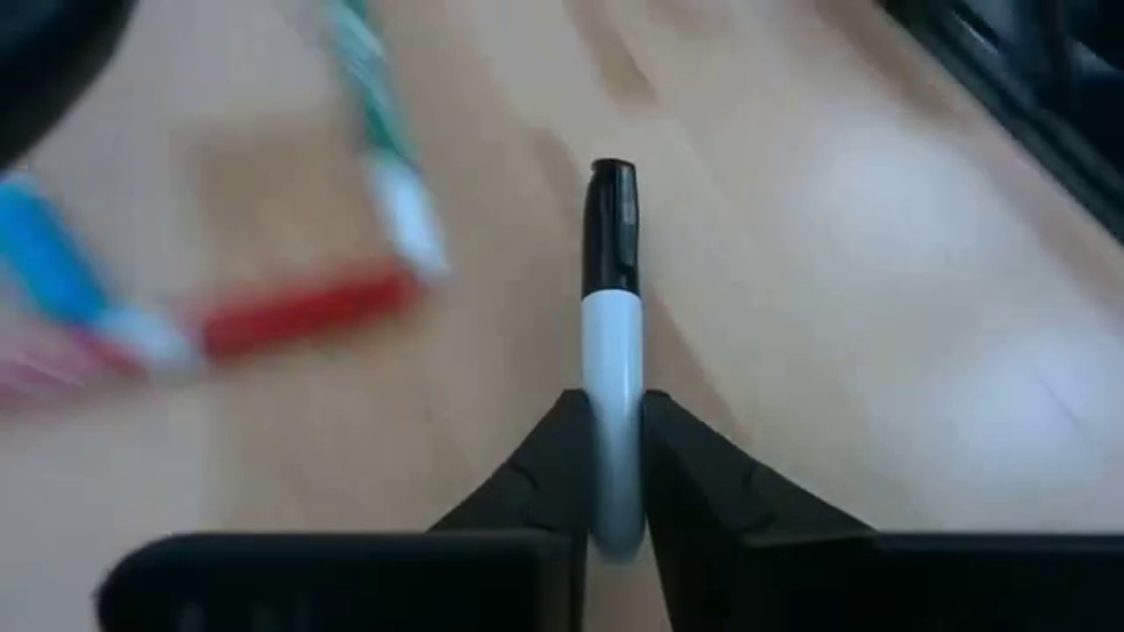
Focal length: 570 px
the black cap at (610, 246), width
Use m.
~0.012 m

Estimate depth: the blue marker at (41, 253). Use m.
~0.129 m

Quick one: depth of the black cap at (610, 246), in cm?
~11.9 cm

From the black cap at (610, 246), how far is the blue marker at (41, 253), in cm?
~13.0 cm

